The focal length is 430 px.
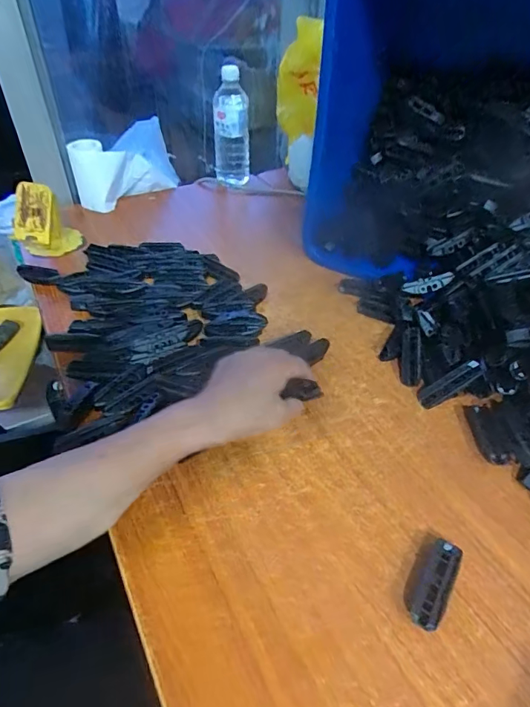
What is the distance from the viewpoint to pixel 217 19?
75.82 inches

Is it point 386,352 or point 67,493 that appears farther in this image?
point 386,352

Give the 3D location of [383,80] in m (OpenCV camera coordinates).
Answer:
(0.168, -0.387, 0.616)

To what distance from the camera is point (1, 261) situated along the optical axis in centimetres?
109.7

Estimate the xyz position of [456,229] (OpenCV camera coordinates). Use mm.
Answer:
(270, -175, 613)

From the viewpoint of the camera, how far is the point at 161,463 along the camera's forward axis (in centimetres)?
37.0

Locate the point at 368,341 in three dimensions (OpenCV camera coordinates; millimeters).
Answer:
(136, -16, 571)

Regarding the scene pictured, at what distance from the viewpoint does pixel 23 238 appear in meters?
0.687

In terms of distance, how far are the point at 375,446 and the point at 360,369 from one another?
0.383 feet

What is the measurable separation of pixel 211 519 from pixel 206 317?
0.903 feet

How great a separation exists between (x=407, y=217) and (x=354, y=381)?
0.960 ft

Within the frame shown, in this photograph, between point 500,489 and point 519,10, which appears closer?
point 500,489

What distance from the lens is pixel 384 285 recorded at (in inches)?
23.97

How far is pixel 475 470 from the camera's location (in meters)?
0.427

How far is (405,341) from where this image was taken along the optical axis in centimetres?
52.5

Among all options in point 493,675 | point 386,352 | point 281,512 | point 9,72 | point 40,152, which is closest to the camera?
point 493,675

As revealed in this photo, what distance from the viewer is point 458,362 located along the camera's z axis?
48.4 centimetres

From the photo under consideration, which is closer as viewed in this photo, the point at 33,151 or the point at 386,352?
the point at 386,352

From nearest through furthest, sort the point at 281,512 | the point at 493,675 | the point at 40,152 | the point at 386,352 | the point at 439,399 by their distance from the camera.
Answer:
the point at 493,675, the point at 281,512, the point at 439,399, the point at 386,352, the point at 40,152

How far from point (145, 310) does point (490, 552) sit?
0.462 m

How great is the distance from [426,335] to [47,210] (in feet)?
1.902

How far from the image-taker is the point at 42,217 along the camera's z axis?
66.0 cm

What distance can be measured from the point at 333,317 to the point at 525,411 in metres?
0.259
